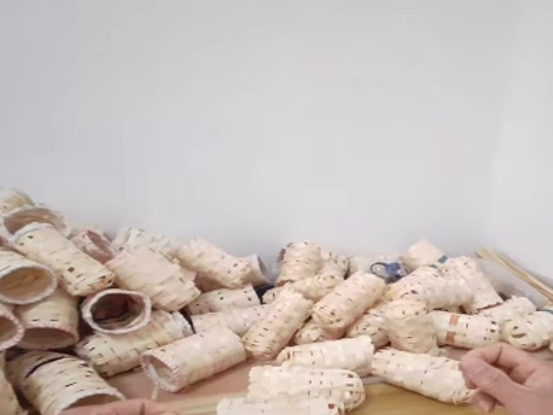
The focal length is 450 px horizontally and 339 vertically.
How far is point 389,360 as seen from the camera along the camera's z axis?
1.445ft

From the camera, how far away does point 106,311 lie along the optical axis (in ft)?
1.959

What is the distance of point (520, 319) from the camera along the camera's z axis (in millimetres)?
519

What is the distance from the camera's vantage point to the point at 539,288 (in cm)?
63.8

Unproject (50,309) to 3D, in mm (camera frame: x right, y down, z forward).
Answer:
(-241, 150, 508)

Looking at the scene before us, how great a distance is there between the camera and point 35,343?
522mm

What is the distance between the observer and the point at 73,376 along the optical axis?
1.411 ft

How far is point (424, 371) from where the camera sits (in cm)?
40.9

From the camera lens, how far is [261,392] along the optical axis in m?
0.402

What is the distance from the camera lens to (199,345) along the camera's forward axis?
0.495 meters

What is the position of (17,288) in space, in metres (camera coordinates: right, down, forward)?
(-0.280, 0.122, 0.527)

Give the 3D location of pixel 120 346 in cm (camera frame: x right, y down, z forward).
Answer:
(-17.8, 21.2, 51.4)
